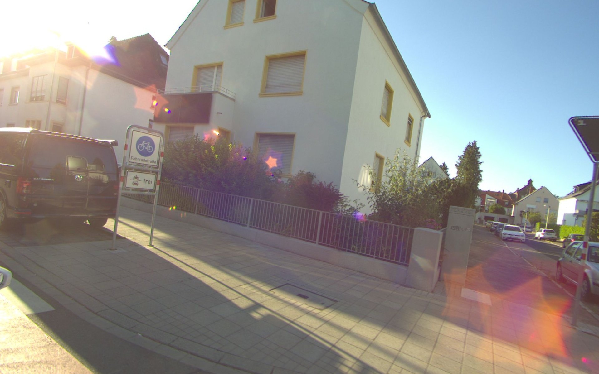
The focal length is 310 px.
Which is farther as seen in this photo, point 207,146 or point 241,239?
point 207,146

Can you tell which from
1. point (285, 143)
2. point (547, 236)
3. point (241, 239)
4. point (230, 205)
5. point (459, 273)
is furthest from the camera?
point (547, 236)

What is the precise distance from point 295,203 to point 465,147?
57015 millimetres

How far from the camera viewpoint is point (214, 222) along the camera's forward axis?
8749 mm

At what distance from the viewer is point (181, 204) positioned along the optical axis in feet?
31.6

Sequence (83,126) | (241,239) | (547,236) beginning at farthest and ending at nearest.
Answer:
(547,236), (83,126), (241,239)

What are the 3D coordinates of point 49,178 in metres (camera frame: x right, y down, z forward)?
(-4.73, -0.30, 5.80)

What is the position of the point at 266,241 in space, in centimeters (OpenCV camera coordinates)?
(-86, 111, 773)

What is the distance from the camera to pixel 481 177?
54.6 metres

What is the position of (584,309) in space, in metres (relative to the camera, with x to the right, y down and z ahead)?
(6.15, 2.40, 6.67)

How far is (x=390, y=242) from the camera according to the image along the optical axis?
6536 mm

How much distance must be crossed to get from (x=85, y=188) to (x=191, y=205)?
332 cm

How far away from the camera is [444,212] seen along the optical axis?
53.9 ft

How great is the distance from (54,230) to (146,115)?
63.8ft

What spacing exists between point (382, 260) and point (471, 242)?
206 centimetres

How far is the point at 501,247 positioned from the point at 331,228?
18678 millimetres

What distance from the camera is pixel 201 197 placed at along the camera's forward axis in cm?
938

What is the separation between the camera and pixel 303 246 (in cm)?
718

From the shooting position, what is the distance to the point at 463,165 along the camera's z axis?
5455cm

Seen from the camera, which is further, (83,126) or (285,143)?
(83,126)

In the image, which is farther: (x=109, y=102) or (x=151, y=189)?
(x=109, y=102)

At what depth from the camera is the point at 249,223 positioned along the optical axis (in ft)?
27.0

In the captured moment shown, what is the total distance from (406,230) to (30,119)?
26082 millimetres
